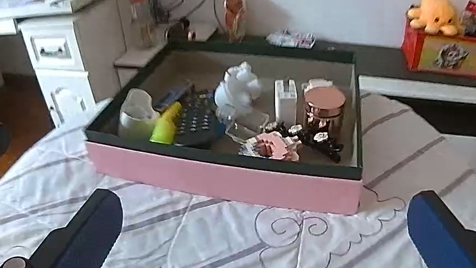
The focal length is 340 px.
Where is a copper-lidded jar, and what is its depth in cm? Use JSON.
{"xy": [323, 103], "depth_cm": 36.3}
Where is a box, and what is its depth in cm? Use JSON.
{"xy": [313, 183], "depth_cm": 28.6}
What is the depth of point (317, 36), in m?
1.41
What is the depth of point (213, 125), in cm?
36.1
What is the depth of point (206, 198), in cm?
32.2
